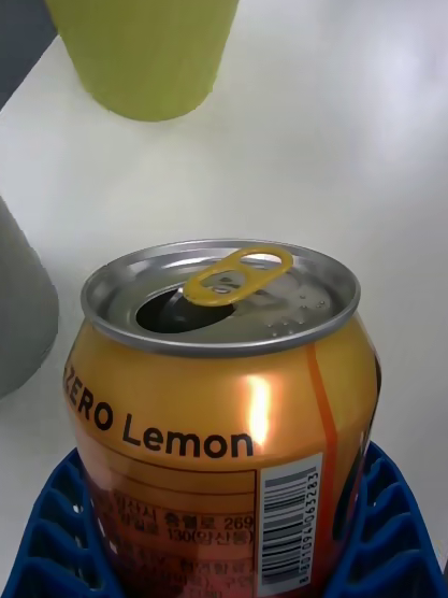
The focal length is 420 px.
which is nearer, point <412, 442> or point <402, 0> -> point <412, 442>
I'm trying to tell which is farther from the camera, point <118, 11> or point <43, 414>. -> point <43, 414>
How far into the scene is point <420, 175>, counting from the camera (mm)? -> 500
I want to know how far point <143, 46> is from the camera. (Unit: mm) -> 338
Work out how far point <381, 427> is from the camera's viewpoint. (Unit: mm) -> 427
